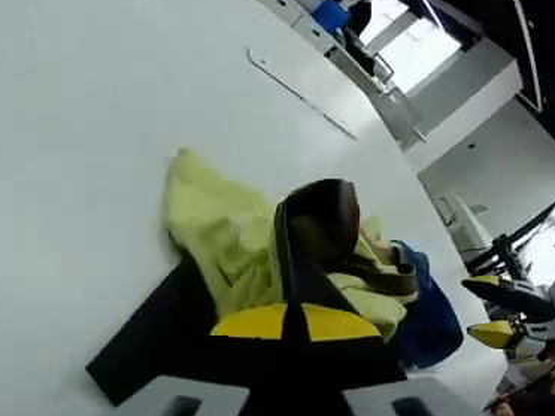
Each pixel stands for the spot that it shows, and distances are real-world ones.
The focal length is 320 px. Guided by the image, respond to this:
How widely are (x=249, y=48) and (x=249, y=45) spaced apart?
0.02m

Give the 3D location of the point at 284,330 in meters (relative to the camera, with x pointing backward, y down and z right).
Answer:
(-0.097, 0.040, 0.002)

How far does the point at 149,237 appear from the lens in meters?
0.16

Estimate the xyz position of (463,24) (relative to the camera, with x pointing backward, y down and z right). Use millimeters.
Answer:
(-4043, -3081, 3213)

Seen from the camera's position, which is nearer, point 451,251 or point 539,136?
point 451,251

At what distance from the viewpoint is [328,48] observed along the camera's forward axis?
92.80 inches

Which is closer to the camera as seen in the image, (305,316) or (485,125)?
(305,316)

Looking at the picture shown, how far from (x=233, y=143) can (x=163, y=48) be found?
13.3 cm

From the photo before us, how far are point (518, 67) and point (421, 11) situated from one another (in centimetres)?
269.4

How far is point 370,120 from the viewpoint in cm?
92.6

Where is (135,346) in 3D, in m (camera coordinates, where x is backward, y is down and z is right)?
(-0.118, 0.062, -0.062)

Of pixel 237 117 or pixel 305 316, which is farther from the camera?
pixel 237 117

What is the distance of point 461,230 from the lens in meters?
2.19

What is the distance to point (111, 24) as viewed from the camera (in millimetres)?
235

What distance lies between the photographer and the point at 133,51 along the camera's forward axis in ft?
0.79

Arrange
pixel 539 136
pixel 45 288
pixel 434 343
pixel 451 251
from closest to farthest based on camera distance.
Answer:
pixel 45 288
pixel 434 343
pixel 451 251
pixel 539 136

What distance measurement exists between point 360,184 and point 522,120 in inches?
213.73

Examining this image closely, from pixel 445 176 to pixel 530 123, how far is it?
1840 mm

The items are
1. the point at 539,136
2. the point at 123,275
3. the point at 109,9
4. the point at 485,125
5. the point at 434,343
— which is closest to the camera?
the point at 123,275

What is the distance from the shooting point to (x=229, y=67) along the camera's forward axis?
0.37 m

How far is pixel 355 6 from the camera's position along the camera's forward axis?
156.04 inches

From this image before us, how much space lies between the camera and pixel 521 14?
2259 millimetres

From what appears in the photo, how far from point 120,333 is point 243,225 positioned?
11.4cm
